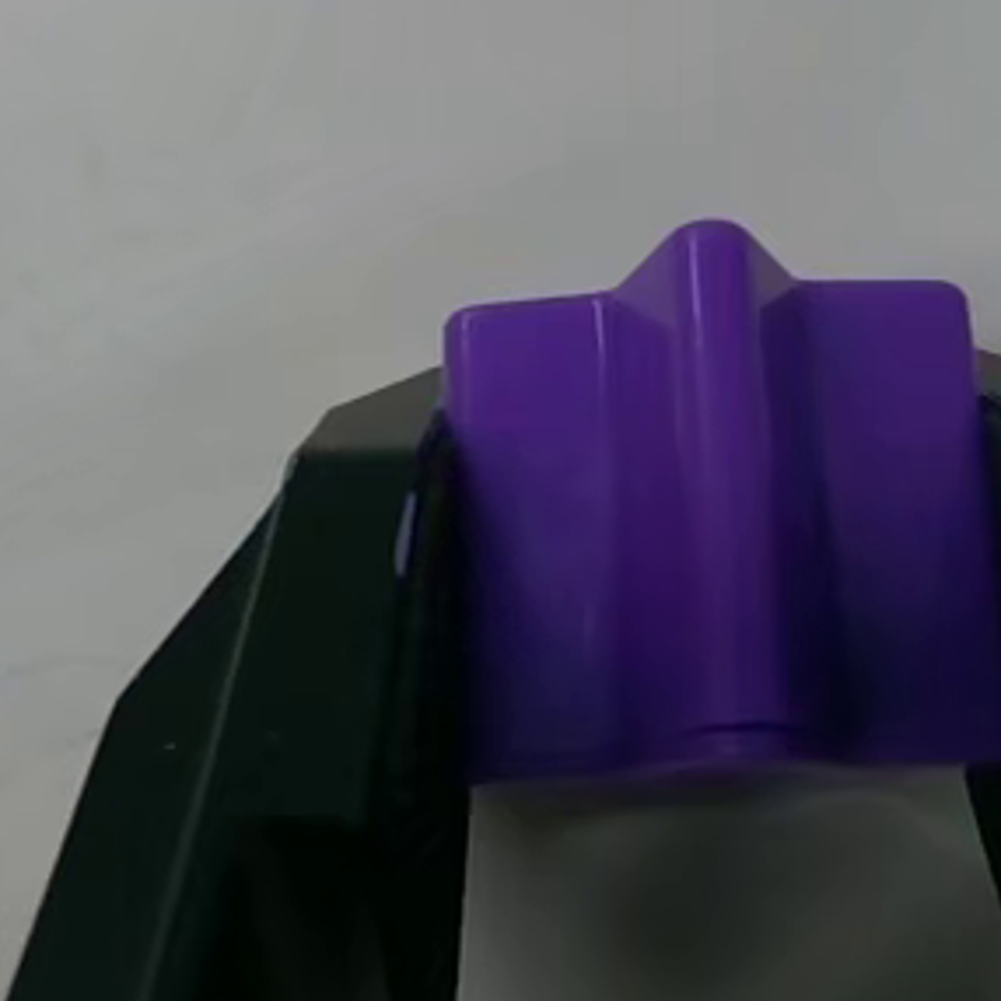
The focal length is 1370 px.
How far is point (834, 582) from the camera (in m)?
0.078
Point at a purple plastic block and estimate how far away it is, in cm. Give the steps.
Position in the image: (722, 453)
Edge pixels: (701, 226), (743, 763)
Apparent span = √((743 − 701)² + (763 − 226)²) = 539 px
Real span ≈ 3.0 cm
Distance = focal length × real span / apparent span = 1370 × 3.0 / 539 = 7.6 cm
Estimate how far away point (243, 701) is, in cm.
6.3
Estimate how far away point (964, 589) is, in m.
0.078
